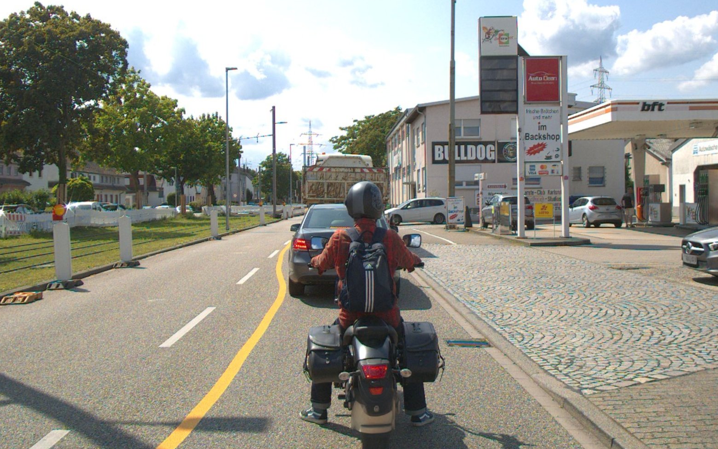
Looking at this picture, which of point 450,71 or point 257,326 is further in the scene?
point 450,71

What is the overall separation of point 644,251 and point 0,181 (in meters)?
67.8

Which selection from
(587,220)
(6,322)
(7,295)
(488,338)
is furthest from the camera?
(587,220)

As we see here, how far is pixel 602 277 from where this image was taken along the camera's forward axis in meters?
13.7

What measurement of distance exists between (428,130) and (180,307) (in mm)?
39733

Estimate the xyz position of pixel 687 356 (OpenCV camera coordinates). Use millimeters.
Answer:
(3143, 1200, 7118)

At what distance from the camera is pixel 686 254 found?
43.2ft

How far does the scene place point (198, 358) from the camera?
739 centimetres

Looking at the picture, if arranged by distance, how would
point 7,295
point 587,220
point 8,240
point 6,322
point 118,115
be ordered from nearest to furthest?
point 6,322 < point 7,295 < point 8,240 < point 587,220 < point 118,115

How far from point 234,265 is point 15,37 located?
2870cm

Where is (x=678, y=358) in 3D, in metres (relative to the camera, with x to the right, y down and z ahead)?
(3.01, 1.20, 7.02)

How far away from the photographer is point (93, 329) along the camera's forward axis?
930cm

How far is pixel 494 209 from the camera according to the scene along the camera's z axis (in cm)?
3453

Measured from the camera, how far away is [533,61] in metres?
25.5

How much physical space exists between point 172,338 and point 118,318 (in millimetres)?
2048

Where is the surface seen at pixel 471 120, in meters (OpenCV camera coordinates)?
(7.53, -6.69, 49.71)

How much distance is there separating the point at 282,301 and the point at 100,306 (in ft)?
9.15

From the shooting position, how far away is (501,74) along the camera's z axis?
2548cm

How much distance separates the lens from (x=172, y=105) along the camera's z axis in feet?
199

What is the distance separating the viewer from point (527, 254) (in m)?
19.5

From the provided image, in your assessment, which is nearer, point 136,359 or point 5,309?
point 136,359

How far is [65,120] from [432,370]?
137 ft

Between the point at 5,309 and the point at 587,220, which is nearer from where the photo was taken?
the point at 5,309
